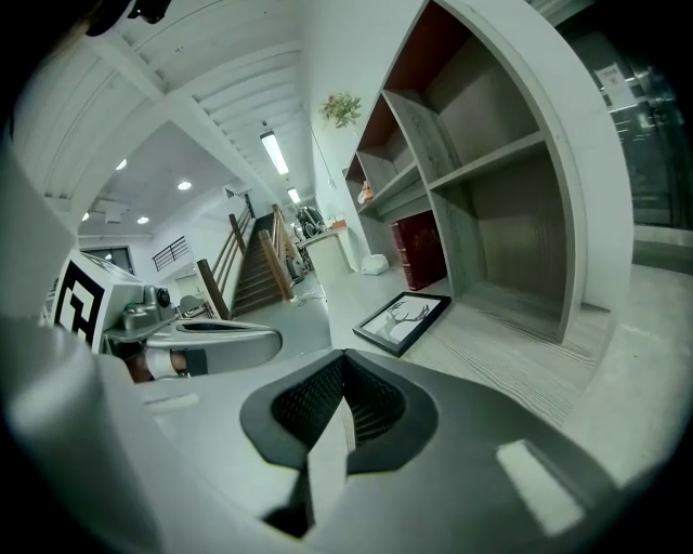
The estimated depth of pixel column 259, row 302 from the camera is 2.83 m.
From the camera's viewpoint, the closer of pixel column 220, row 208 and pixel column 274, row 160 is pixel column 274, row 160.
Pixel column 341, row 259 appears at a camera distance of 1.50 m.
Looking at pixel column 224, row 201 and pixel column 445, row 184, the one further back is pixel column 224, row 201.
